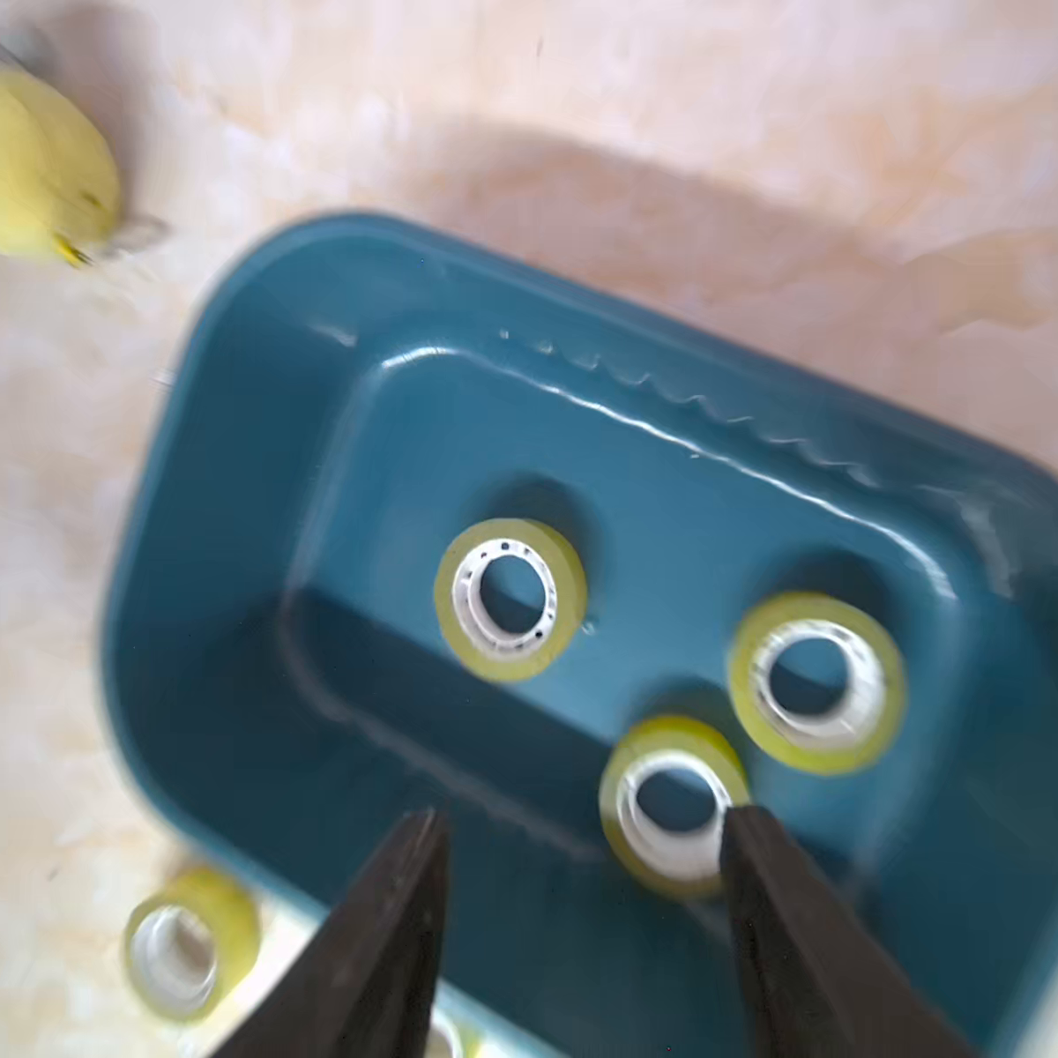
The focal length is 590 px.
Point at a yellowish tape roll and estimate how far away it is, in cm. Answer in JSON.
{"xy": [828, 743], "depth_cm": 17.8}
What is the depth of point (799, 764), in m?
0.180
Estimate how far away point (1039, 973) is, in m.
0.124
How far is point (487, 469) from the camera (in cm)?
21.4
